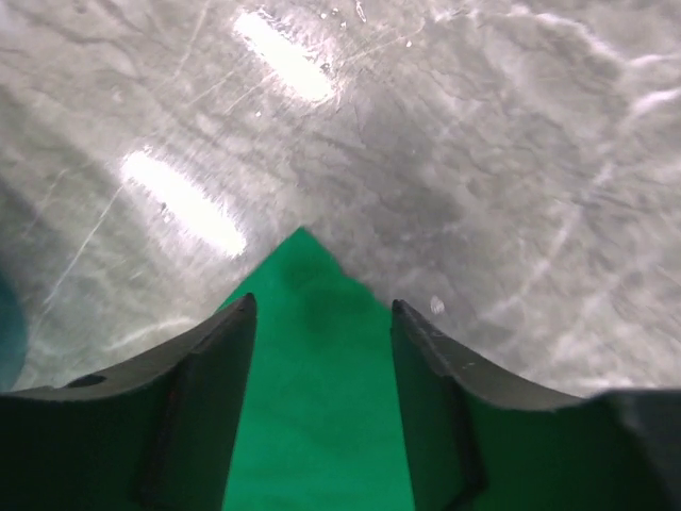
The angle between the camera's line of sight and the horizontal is 73 deg.
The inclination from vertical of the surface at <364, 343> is 89 deg.
